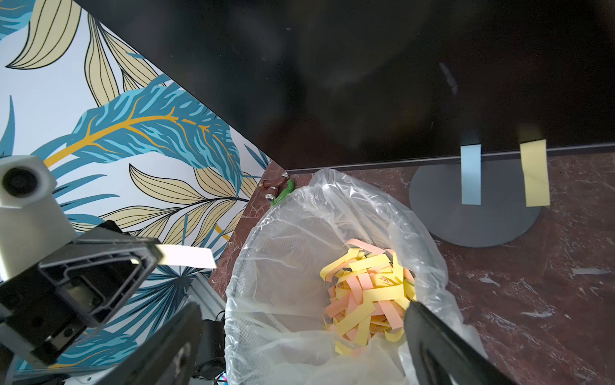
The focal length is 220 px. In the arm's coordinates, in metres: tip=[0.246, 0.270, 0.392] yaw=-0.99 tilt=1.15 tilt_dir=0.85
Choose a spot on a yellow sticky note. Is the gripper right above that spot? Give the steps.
Yellow sticky note: pixel (532, 149)
Spot straight below the gripper: (419, 342)
Gap right in the picture: about 0.183 m
Gap up in the picture: about 0.159 m
Picture right, in the arm's axes = (cos(yaw), sin(yaw)) = (cos(-0.99), sin(-0.99)) = (0.549, -0.836)
Picture up, in the arm's axes = (-sin(yaw), cos(yaw)) = (0.836, 0.549)
Move = gap right * picture right + gap up * picture up = 0.183 * (0.549, -0.836) + 0.159 * (0.836, 0.549) = (0.233, -0.066) m
Goal = tip + move = (0.246, 0.270) + (0.233, -0.066) = (0.479, 0.204) m
Distance to move = sqrt(0.233^2 + (-0.066)^2) = 0.242 m
Lined up (within 0.02 m)? 0.242 >= 0.02, so no
